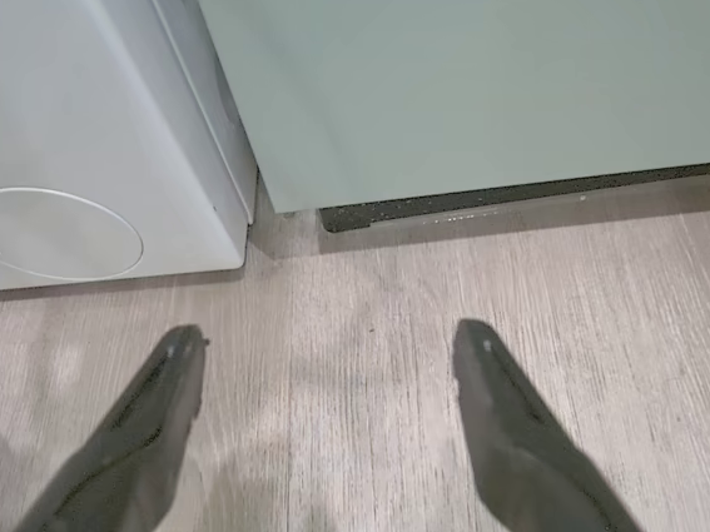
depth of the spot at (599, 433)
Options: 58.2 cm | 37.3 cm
37.3 cm
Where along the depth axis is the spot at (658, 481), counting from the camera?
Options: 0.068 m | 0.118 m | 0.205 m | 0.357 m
0.357 m
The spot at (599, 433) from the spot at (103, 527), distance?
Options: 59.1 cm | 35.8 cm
35.8 cm
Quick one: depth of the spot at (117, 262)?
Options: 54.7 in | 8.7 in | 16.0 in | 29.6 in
16.0 in
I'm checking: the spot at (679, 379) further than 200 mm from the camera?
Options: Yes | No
Yes
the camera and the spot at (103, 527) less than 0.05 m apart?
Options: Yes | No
No
